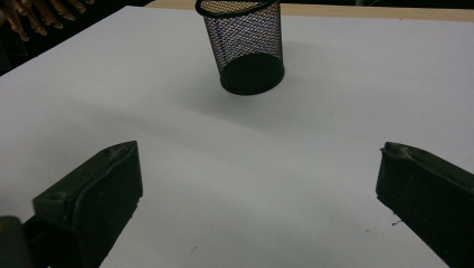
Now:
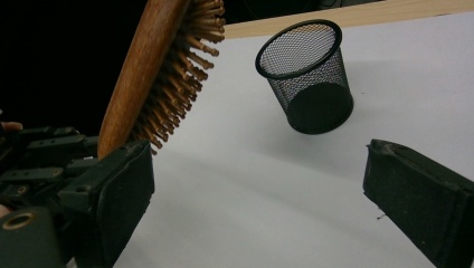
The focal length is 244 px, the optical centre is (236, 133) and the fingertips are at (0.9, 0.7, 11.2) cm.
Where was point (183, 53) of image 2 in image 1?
out of view
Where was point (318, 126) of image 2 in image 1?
[249, 88]
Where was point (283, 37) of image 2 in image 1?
out of view
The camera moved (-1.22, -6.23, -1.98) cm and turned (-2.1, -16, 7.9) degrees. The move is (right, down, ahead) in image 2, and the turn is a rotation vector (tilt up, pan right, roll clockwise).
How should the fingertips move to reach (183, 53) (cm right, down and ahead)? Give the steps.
In image 1: out of view, so can't triangulate
Estimated depth ≈ 15.7 cm
Right of the camera = (x - centre x) * depth / focal length = (183 - 236) * 15.7 / 244 = -3.4 cm
Down from the camera = (y - centre y) * depth / focal length = (53 - 133) * 15.7 / 244 = -5.1 cm
From the fingertips = (right, down, depth) - fingertips = (-3.4, -5.1, 15.7) - (0.9, 0.7, 11.2) = (-4.3, -5.8, 4.5) cm
Would closing now pinch that exact spot? no
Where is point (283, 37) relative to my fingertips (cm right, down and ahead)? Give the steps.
In image 1: out of view, so can't triangulate
Estimated depth ≈ 27.9 cm
Right of the camera = (x - centre x) * depth / focal length = (283 - 236) * 27.9 / 244 = 5.4 cm
Down from the camera = (y - centre y) * depth / focal length = (37 - 133) * 27.9 / 244 = -11.0 cm
From the fingertips = (right, down, depth) - fingertips = (5.4, -11.0, 27.9) - (0.9, 0.7, 11.2) = (4.5, -11.7, 16.7) cm
Would closing now pinch that exact spot? no
